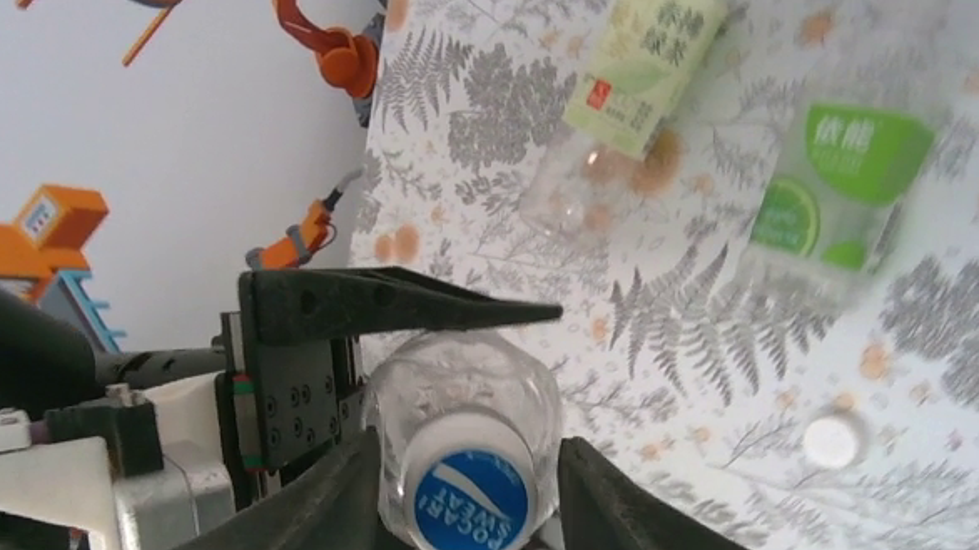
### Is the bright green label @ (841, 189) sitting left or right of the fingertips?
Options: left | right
right

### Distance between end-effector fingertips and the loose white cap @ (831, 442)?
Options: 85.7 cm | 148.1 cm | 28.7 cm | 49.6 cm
28.7 cm

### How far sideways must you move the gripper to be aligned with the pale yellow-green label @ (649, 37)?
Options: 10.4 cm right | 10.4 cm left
10.4 cm right

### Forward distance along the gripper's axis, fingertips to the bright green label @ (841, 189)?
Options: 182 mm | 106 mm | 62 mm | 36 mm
182 mm

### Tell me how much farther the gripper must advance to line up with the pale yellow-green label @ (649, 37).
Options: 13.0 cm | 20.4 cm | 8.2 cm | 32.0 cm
32.0 cm

